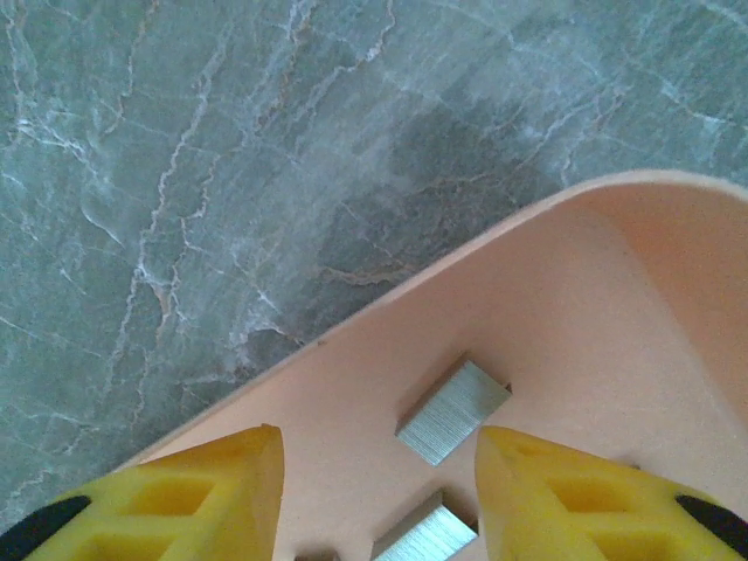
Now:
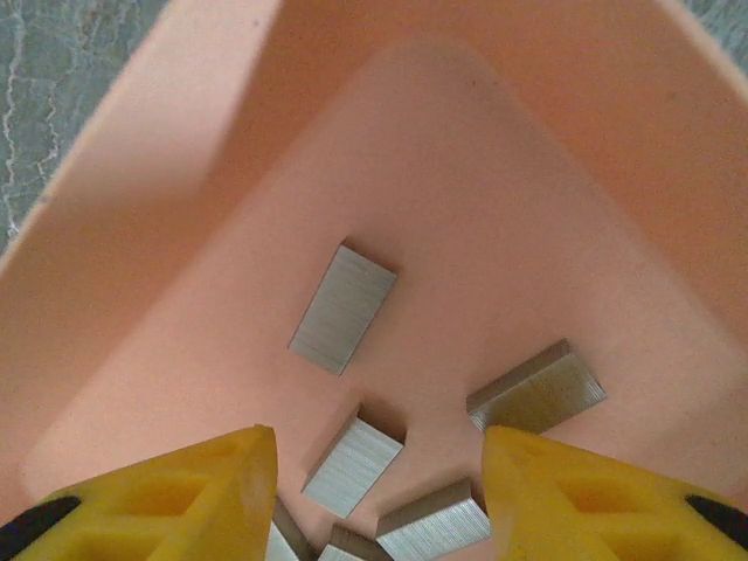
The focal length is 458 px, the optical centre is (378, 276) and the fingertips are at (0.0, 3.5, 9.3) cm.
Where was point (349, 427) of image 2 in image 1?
[433, 511]
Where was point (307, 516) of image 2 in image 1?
out of view
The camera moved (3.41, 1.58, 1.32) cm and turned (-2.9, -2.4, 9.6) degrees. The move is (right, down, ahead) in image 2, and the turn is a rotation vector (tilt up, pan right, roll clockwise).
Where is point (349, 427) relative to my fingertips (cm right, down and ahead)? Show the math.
Same point in image 1: (433, 511)
Lens distortion: small
Without the rotation = (433, 511) rotated by (2.9, 2.4, -9.6) degrees = (487, 470)
Parallax in x = 487 − 349 = 138 px
Pixels from centre = 487 − 378 = 109 px
Depth = (focal length × move right − pixels from centre × move ahead) / parallax = (458 × 3.41 − 109 × 1.32) / 138 = (1561.78 − 143.88) / 138 = 1417.9 / 138 = 10.3 cm
Right of the camera = (x − centre x) × depth / focal length = (349 − 378) × 10.3 / 458 = -0.7 cm
Down from the camera = (y − centre y) × depth / focal length = (427 − 276) × 10.3 / 458 = 3.4 cm
From the fingertips = (right, down, depth) − fingertips = (-0.7, 3.4, 10.3) − (0.0, 3.5, 9.3) = (-0.7, -0.1, 1.0) cm
Between the fingers? maybe
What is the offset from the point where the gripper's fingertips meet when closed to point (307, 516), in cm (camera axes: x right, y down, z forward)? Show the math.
Same point in image 1: out of view, so can't triangulate
Estimated depth ≈ 11.9 cm
Right of the camera = (x − centre x) × depth / focal length = (307 − 378) × 11.9 / 458 = -1.8 cm
Down from the camera = (y − centre y) × depth / focal length = (516 − 276) × 11.9 / 458 = 6.2 cm
From the fingertips = (right, down, depth) − fingertips = (-1.8, 6.2, 11.9) − (0.0, 3.5, 9.3) = (-1.8, 2.7, 2.6) cm
Between the fingers? no
